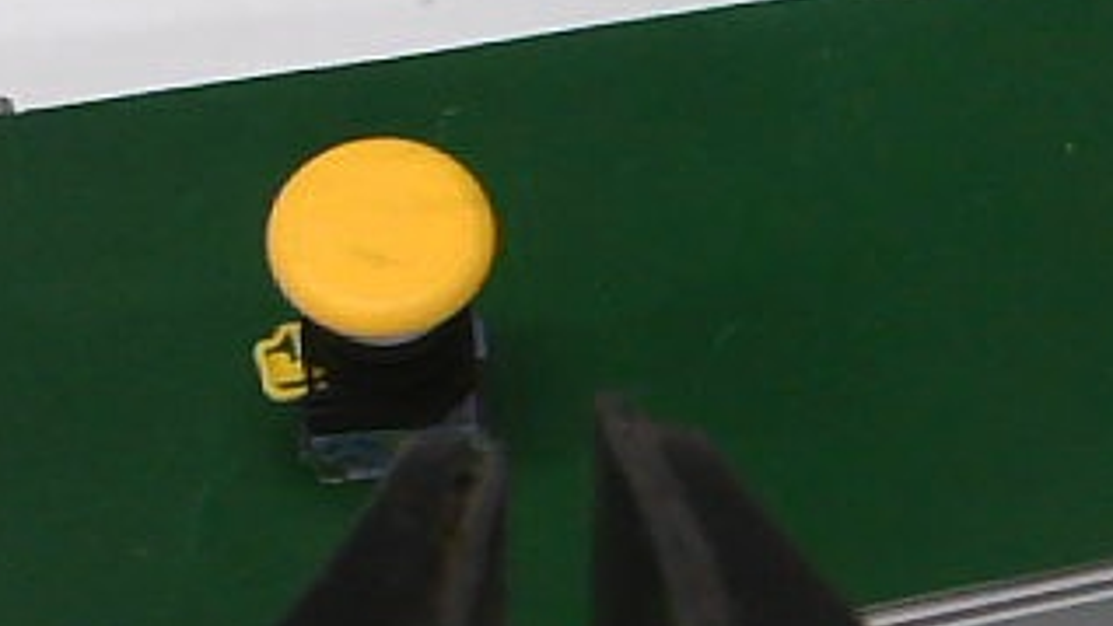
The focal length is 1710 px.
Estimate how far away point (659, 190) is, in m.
0.379
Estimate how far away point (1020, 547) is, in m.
0.336
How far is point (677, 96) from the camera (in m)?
0.393
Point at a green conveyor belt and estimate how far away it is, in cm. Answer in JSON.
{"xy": [985, 264], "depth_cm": 37.2}
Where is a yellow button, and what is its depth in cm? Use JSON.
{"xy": [379, 229], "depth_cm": 28.9}
